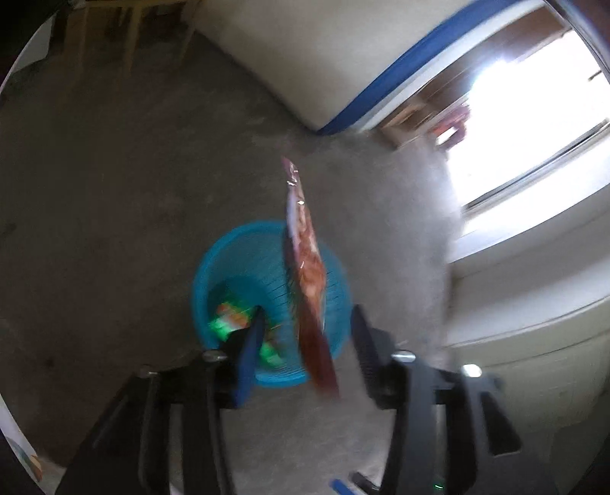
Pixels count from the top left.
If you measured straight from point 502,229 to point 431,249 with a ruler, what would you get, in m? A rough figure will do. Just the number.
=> 0.51
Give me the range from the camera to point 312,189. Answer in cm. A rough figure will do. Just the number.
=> 75
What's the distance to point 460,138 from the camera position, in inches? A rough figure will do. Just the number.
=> 81
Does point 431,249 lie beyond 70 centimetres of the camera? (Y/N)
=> Y
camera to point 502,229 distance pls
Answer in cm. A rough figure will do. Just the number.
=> 98
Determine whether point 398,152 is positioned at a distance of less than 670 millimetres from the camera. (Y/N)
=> N
